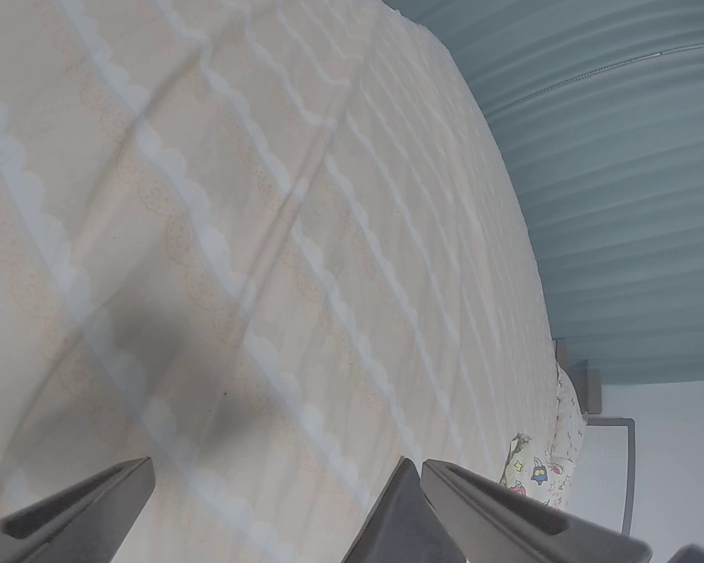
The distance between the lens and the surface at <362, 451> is 0.210 m.
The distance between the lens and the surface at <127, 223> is 0.113 m.
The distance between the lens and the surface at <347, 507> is 0.188 m.
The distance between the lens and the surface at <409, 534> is 0.211 m.
